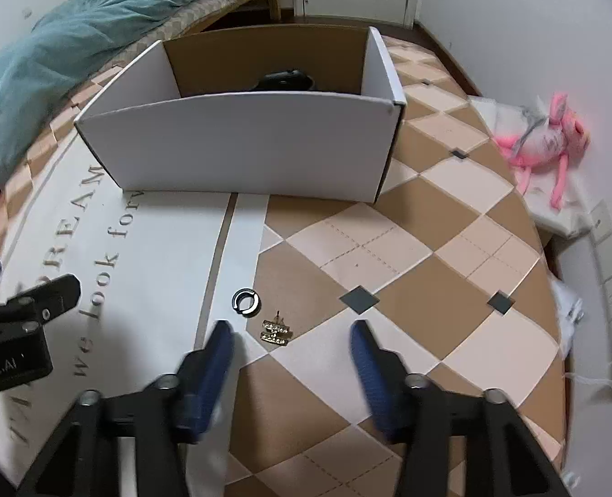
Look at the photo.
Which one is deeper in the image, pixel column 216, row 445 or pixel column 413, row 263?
pixel column 413, row 263

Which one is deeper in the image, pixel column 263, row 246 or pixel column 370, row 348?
pixel column 263, row 246

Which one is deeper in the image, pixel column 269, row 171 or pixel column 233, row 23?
pixel column 233, row 23

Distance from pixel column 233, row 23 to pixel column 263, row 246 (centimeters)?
220.7

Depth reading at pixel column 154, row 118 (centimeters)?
11.3

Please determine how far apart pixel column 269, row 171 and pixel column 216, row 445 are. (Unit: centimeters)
14.0

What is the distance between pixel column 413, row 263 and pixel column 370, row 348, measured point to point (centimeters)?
6.7

